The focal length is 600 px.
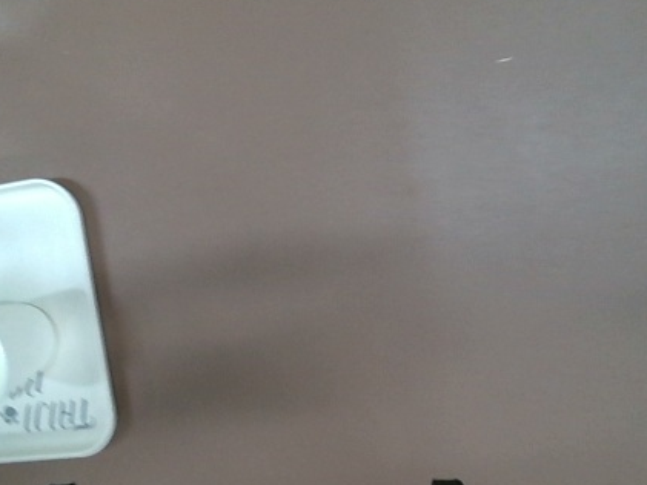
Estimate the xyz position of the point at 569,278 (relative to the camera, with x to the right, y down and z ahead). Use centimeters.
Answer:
(17.0, 2.6, 41.9)

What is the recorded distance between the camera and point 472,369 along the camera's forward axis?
42.9cm

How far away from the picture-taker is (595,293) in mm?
418

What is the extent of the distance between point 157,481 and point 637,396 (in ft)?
1.194

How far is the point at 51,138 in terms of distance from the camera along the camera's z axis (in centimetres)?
45.3

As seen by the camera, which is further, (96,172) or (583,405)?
(96,172)

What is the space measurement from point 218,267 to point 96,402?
15.0cm

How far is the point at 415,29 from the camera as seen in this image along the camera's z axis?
421 mm

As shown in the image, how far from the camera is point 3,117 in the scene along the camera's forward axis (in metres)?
0.456

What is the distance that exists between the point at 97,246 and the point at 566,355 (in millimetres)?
356

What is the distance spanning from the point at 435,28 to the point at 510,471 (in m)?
0.320

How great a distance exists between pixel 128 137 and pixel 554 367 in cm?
35.4

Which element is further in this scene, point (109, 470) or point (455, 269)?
point (109, 470)

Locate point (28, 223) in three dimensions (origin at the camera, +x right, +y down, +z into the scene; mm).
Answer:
(-231, -15, 455)

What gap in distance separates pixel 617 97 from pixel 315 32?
0.208 metres

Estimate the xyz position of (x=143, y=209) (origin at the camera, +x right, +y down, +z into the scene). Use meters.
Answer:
(-0.137, -0.025, 0.448)

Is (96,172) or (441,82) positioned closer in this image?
(441,82)

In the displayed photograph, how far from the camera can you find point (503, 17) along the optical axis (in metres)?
0.414

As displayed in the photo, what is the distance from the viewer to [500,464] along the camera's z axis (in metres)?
0.431

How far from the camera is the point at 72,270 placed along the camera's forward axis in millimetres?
454

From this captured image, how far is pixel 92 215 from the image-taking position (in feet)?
1.486
